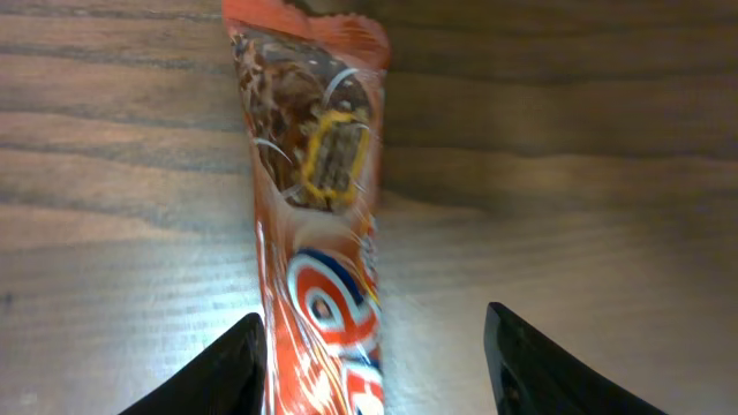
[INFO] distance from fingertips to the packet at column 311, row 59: 7.9 cm
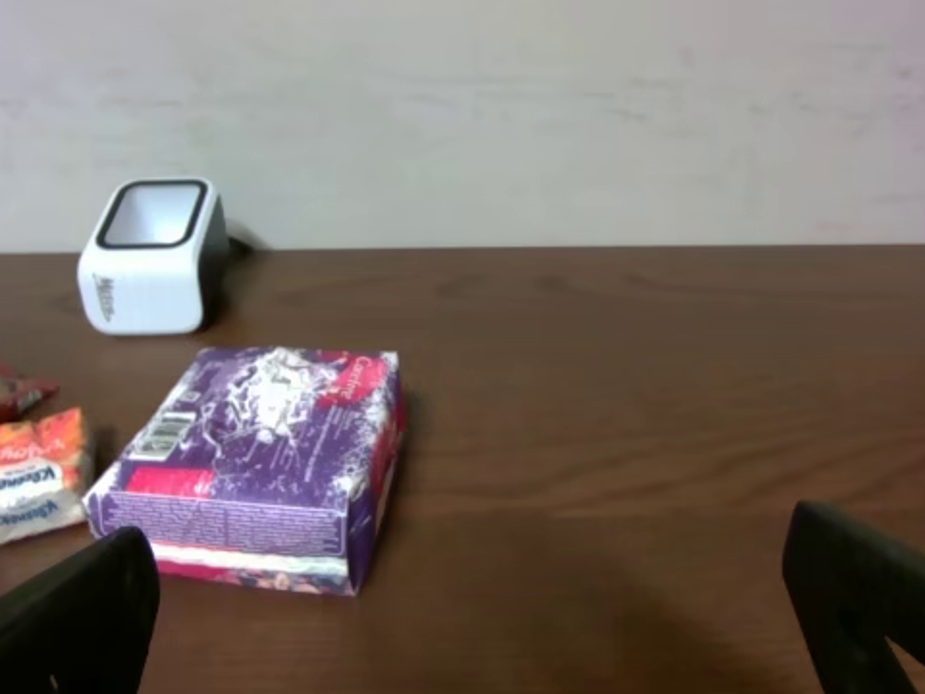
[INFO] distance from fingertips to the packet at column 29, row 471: 29.3 cm
